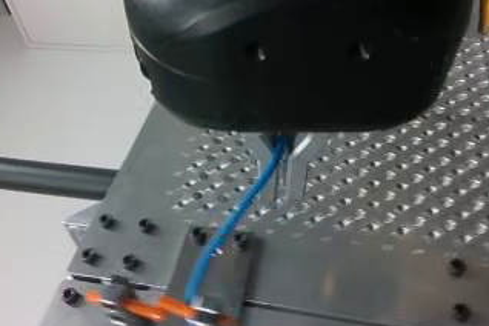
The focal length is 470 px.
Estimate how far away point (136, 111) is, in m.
1.512
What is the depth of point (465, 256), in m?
0.306
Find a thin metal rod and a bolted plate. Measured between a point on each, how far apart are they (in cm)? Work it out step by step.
Thin metal rod: at (39, 177), depth ~ 42.6 cm
Bolted plate: at (435, 189), depth ~ 34.4 cm
Difference in the image plane ~ 32.7 cm
Depth difference = 42.6 - 34.4 = 8.2 cm
Distance = sqrt(difference in the image plane**2 + depth difference**2) = sqrt(32.7**2 + 8.2**2) = 33.7 cm
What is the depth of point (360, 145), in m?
0.381
